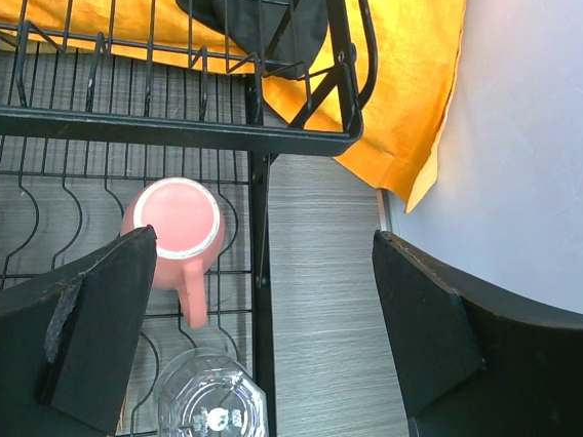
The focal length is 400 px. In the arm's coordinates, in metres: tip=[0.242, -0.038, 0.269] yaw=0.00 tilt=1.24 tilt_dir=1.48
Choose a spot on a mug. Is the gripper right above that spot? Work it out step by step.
Mug: at (176, 222)
Spot straight below the gripper: (207, 287)
Error right in the image ≈ -0.028 m
Error up in the image ≈ 0.039 m
Image right, in the arm's axes = (cos(yaw), sin(yaw)) = (cos(0.00), sin(0.00)) = (1.000, 0.000)
Image up, in the arm's axes = (-sin(yaw), cos(yaw)) = (0.000, 1.000)
Move = error right × image right + error up × image up = -0.028 × (1.000, 0.000) + 0.039 × (0.000, 1.000) = (-0.028, 0.039) m
New position = tip + move = (0.242, -0.038) + (-0.028, 0.039) = (0.214, 0.001) m
Distance to move = √((-0.028)² + 0.039²) = 0.048 m
Lined up (within 0.02 m)? 0.048 ≥ 0.02, so no
